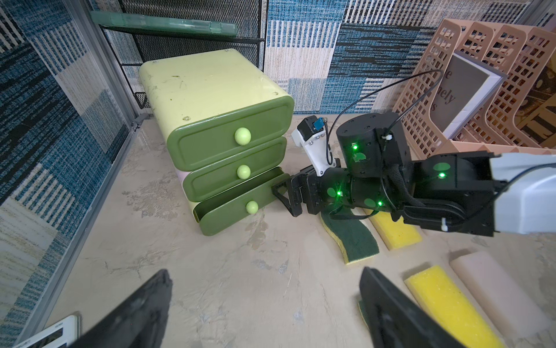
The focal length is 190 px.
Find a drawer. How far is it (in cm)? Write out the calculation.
Location: (207, 181)
Edge pixels: (184, 191), (285, 148)
Apparent size = √((285 - 184)² + (191 - 148)²) = 110 px
Physical size ≈ 19.0 cm
Distance = focal length × physical size / apparent size = 190 × 19.0 / 110 = 32.8 cm
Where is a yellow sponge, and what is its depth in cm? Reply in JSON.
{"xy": [439, 296], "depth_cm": 32.1}
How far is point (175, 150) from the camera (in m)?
0.245
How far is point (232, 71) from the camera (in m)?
0.352
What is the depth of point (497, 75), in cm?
42.2
